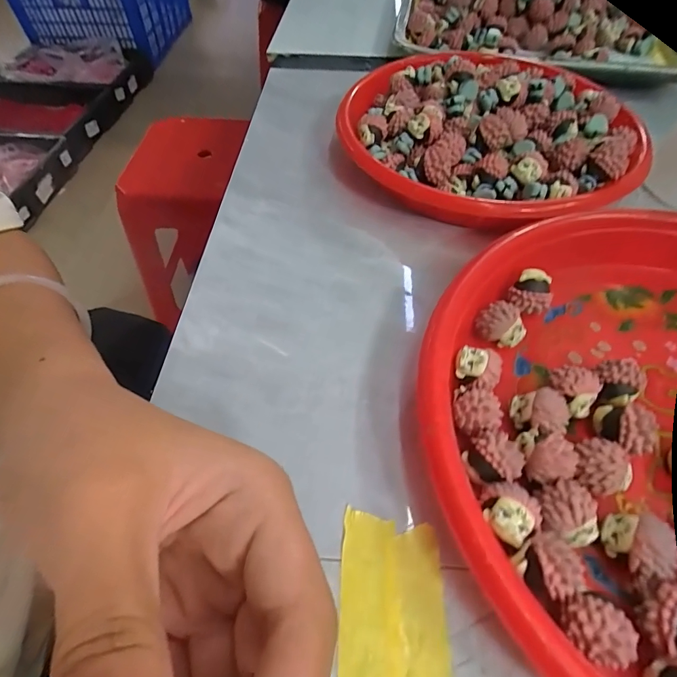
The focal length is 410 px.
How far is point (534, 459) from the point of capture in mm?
150

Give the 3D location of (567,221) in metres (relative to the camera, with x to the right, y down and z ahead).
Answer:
(0.119, -0.061, 0.215)

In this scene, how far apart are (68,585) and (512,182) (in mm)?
256

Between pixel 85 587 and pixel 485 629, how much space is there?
4.76 inches

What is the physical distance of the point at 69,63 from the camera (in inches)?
76.05

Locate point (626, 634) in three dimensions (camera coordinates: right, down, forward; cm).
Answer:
(8.3, 8.6, 11.9)

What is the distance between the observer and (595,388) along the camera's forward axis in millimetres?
167

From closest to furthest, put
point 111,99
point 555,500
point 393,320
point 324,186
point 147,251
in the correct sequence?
1. point 555,500
2. point 393,320
3. point 324,186
4. point 147,251
5. point 111,99

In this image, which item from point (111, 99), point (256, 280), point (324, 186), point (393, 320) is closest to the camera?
point (393, 320)

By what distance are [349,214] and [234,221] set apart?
2.84 inches

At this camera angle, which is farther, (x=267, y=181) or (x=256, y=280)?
(x=267, y=181)

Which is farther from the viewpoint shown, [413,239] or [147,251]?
[147,251]

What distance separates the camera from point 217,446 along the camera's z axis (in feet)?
0.383

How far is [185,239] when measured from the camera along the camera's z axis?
84.6 centimetres

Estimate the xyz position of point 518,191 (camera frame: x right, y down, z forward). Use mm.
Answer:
(102, -84, 235)

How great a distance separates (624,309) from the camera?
21.2 centimetres

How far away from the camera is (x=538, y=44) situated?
379 mm

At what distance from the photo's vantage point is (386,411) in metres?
0.178

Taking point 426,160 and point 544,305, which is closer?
point 544,305

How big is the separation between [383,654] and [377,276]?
0.551ft

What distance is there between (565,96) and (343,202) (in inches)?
6.77

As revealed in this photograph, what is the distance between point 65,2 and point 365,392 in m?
2.867

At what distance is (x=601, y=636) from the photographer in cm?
11.9
